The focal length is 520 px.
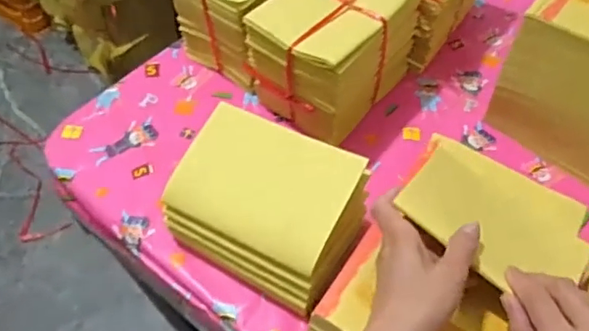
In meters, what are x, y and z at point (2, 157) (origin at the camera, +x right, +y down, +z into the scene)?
(-0.798, -0.023, 1.471)

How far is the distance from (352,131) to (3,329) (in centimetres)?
106.6

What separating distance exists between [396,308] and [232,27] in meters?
0.37

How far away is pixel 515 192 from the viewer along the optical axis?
0.47 metres

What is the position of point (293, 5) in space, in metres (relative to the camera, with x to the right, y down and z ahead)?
(-0.001, -0.167, 0.546)

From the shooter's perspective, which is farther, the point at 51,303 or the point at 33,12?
the point at 33,12

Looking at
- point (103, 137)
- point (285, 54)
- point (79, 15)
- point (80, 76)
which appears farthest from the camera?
point (80, 76)

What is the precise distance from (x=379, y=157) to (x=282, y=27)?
0.18 metres

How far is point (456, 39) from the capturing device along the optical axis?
707 millimetres

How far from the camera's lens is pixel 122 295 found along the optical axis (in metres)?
1.28

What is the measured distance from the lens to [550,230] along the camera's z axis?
17.74 inches

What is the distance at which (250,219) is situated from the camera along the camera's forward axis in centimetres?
51.6

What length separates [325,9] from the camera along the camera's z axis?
54.4cm

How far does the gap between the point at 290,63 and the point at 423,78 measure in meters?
0.22

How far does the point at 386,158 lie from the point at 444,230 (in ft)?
0.64

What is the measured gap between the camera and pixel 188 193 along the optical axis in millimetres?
497

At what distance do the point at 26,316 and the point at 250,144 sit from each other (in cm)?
104.8

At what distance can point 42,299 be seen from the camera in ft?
4.25

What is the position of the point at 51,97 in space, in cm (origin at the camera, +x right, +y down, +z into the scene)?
(-75.3, -21.2, 166.2)

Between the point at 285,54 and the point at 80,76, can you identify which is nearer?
the point at 285,54

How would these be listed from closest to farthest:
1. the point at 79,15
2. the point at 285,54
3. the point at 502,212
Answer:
the point at 502,212, the point at 285,54, the point at 79,15

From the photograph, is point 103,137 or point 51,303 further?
point 51,303

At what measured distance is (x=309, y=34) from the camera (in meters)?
0.53
